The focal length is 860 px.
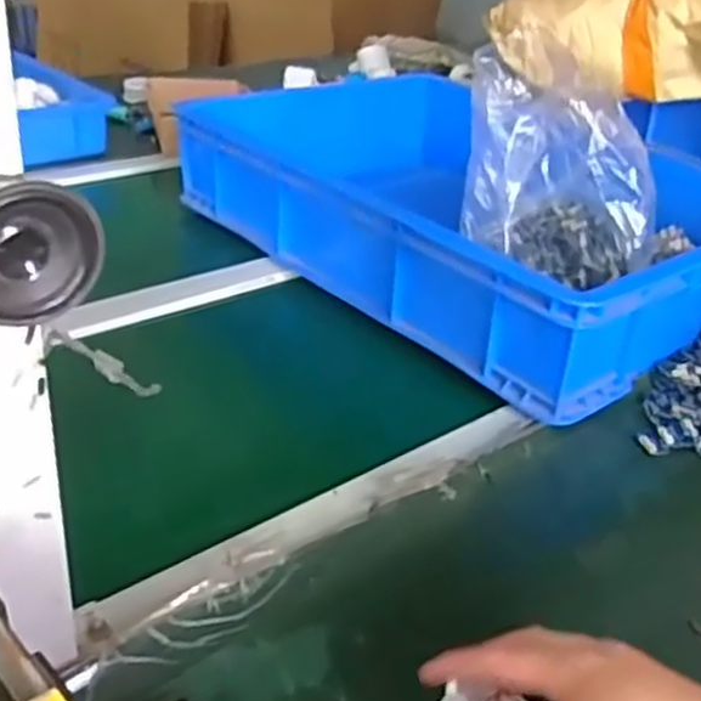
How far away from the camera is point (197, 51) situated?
101.23 inches

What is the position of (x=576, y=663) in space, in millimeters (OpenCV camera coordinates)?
(103, 142, 385)

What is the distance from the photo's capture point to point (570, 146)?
763 mm

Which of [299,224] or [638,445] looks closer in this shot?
[638,445]

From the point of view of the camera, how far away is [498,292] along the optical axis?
0.68 meters

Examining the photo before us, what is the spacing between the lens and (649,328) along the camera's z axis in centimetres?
73.0

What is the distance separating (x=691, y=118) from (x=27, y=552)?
119.7cm

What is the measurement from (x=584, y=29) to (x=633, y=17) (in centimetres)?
6.8

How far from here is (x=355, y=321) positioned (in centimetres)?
89.6

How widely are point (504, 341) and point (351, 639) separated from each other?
291mm

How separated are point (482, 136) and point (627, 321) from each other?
234 mm

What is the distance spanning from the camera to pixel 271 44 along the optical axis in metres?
2.51

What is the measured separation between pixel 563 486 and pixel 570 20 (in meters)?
0.83

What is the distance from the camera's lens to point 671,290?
2.303 ft

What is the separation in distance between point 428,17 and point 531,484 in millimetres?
2142

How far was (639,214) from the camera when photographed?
2.428ft

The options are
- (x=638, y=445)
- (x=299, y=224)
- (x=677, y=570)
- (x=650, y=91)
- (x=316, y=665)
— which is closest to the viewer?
(x=316, y=665)

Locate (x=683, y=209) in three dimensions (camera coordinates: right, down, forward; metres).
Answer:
(0.375, -0.159, 0.955)

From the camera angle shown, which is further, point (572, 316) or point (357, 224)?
point (357, 224)

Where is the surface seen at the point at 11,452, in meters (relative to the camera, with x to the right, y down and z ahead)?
(-0.147, 0.045, 0.385)

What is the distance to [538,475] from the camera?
63.8 centimetres

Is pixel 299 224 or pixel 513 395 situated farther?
pixel 299 224

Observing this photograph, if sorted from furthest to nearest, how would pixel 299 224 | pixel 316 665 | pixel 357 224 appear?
pixel 299 224 → pixel 357 224 → pixel 316 665
